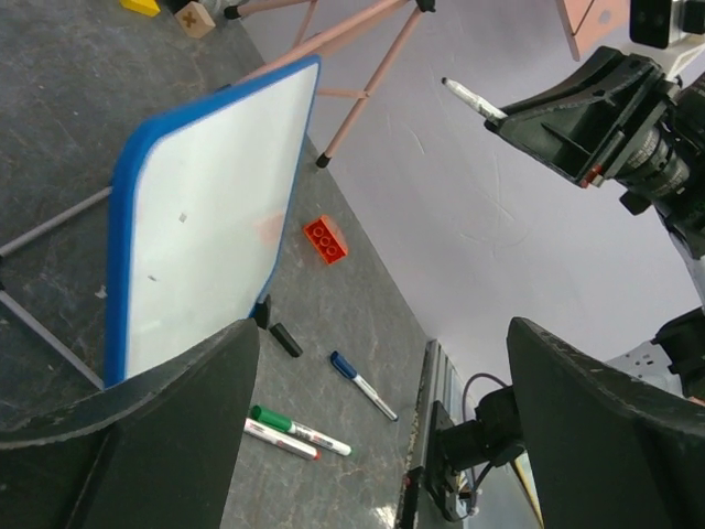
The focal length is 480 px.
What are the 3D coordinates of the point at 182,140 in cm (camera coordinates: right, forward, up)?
(-5.6, 16.3, 4.1)

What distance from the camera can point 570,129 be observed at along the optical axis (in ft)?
1.150

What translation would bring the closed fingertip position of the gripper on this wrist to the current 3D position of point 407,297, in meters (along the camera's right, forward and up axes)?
(0.101, 0.804, -0.046)

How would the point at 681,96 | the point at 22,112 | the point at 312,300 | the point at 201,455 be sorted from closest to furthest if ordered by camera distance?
the point at 201,455 < the point at 22,112 < the point at 681,96 < the point at 312,300

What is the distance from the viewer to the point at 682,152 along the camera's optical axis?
1.266 feet

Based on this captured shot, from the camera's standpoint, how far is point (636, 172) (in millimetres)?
377

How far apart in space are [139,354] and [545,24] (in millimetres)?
830

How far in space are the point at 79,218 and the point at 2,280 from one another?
0.252ft

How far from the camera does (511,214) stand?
871 millimetres

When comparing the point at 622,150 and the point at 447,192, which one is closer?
the point at 622,150

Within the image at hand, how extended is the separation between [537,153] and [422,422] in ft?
1.540

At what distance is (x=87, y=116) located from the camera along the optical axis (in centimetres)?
39.2

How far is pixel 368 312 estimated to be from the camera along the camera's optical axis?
719 mm

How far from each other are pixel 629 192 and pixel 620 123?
0.108 m

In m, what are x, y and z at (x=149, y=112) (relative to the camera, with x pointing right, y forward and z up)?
(-0.192, 0.468, 0.144)

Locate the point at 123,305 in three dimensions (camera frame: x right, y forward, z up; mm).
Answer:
(-73, 158, -13)

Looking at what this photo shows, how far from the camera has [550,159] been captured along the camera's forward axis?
1.172 ft

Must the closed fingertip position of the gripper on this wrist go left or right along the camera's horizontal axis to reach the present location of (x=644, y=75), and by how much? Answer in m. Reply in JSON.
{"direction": "right", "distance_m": 0.201}

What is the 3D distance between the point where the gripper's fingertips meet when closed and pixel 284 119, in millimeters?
206

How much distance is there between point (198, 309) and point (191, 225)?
65mm

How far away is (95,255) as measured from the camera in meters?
0.335

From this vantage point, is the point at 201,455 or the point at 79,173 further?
the point at 79,173

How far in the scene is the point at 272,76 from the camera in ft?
0.846

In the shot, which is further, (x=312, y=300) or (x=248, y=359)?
(x=312, y=300)

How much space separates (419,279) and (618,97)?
0.625 m

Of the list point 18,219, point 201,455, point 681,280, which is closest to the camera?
point 201,455

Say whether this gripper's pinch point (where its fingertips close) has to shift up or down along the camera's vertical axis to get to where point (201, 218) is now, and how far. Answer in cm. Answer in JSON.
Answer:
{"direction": "up", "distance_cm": 3.8}
